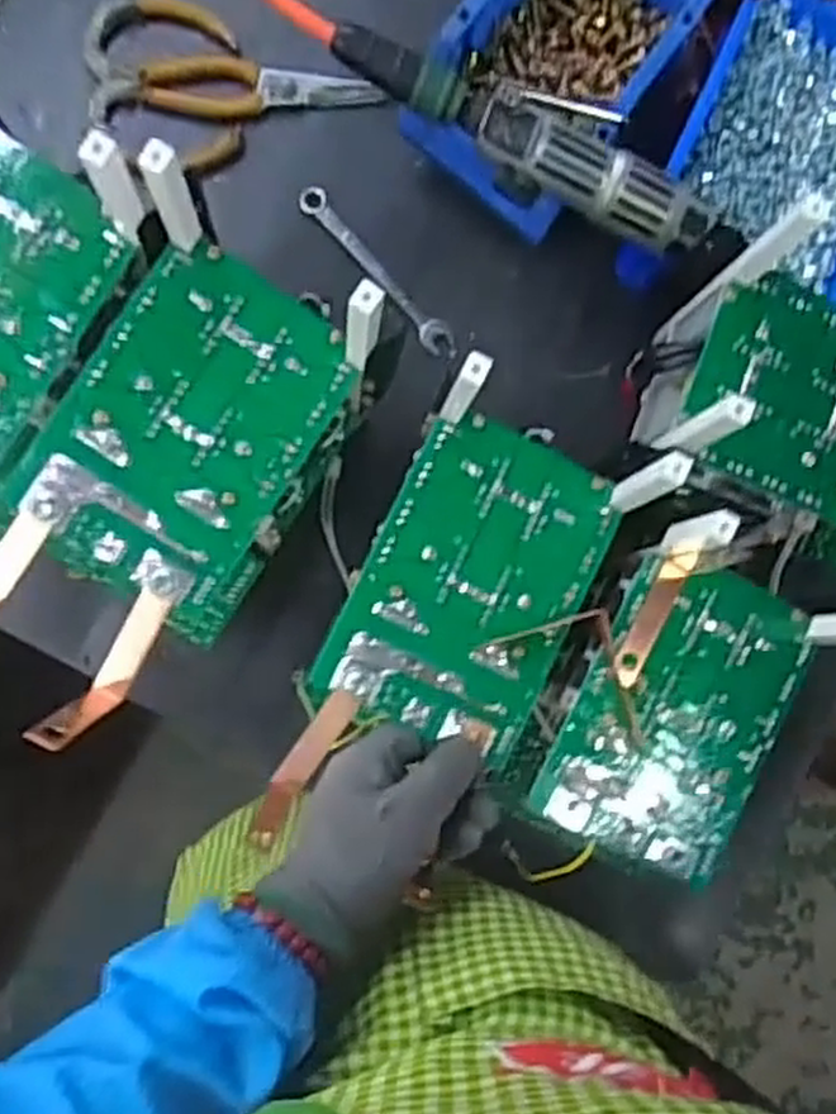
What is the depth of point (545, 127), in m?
0.521
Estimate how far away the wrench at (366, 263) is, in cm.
62.5
